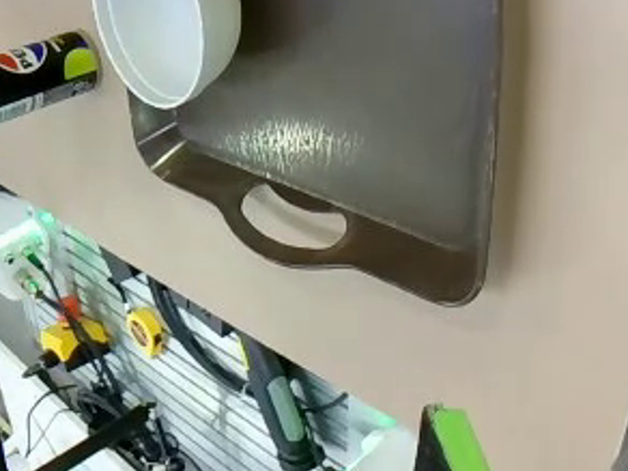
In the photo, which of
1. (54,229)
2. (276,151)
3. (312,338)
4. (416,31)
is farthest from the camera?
(54,229)

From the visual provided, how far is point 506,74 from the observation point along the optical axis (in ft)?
1.14

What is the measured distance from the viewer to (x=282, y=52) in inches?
17.28

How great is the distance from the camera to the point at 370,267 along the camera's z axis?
0.43m

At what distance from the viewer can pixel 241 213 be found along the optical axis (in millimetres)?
491

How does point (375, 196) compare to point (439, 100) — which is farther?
point (375, 196)

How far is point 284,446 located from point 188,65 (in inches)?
19.49

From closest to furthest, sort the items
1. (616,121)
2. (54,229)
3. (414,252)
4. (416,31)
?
(616,121)
(416,31)
(414,252)
(54,229)

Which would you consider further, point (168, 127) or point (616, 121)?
point (168, 127)

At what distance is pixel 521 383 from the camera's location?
0.41 m

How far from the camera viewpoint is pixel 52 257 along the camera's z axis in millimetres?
1152

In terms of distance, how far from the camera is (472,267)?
387 mm

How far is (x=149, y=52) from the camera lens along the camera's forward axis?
0.46m

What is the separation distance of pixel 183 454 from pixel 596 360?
84.8 cm

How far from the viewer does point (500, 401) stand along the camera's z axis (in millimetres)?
431

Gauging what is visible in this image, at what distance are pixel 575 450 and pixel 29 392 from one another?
105.7cm

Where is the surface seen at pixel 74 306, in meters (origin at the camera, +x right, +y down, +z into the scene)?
(-0.367, 0.111, 1.152)

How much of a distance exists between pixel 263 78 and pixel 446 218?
0.14 meters

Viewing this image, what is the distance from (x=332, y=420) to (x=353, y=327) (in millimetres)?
338

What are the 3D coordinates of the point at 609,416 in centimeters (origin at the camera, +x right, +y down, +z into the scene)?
(15.5, 9.3, 37.8)

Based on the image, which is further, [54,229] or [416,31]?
[54,229]

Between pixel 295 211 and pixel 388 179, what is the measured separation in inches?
3.10

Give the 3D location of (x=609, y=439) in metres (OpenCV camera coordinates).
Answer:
(0.158, 0.106, 0.383)
